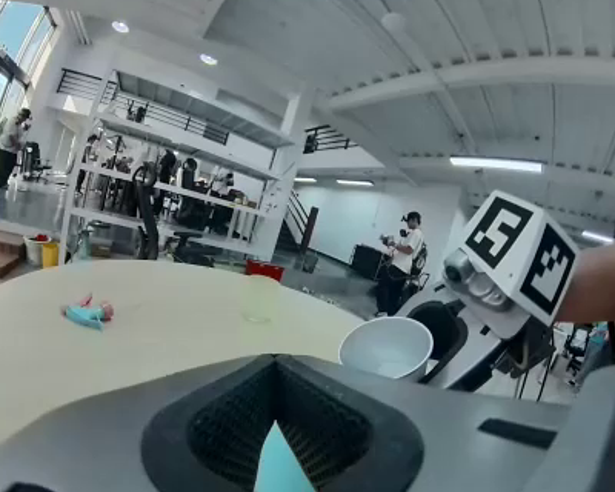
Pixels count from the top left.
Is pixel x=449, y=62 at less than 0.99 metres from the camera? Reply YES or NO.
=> NO
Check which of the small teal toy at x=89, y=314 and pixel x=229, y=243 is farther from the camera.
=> pixel x=229, y=243
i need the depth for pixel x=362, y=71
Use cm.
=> ~229.6 centimetres
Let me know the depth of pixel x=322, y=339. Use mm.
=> ~564 millimetres
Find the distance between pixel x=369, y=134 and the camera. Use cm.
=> ~367.4 centimetres
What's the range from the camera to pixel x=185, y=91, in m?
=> ~1.576 metres
